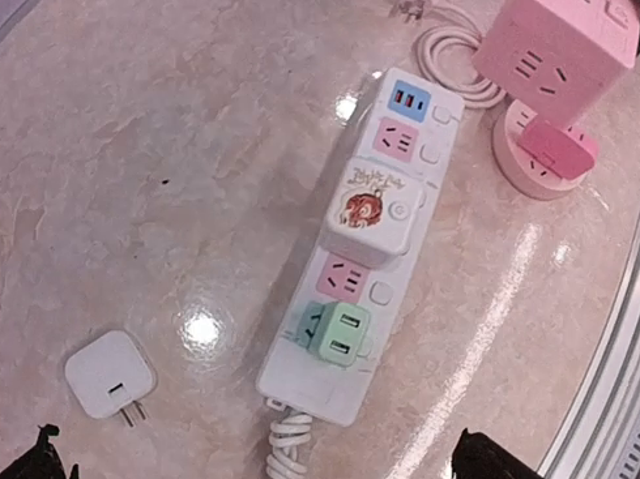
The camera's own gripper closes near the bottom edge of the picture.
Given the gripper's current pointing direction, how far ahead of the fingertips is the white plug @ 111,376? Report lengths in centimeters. 19.7 cm
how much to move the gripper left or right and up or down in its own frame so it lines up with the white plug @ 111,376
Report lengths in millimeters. left: 111 mm, then down: 158 mm
